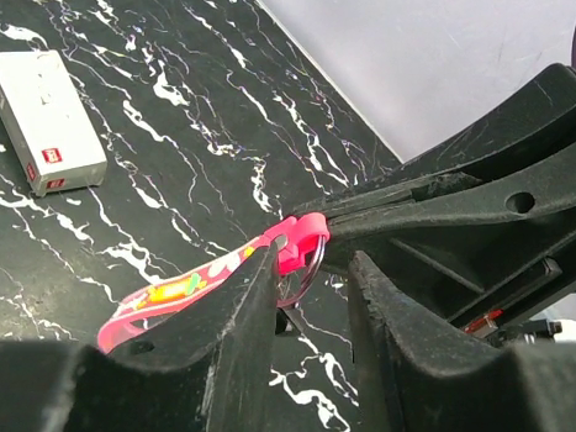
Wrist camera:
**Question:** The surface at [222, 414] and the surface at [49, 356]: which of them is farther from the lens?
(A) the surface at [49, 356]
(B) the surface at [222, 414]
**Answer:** B

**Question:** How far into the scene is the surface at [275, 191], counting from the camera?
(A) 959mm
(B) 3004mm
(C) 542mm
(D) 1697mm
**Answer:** C

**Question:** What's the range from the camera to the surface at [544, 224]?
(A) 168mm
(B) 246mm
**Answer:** A

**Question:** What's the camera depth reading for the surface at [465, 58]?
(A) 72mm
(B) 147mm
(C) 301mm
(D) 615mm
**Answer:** D

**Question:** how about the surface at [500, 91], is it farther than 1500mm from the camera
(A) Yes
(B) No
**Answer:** B

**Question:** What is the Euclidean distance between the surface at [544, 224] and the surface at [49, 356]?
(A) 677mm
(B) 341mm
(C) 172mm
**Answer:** C

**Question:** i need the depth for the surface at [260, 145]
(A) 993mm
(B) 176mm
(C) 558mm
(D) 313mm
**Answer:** C

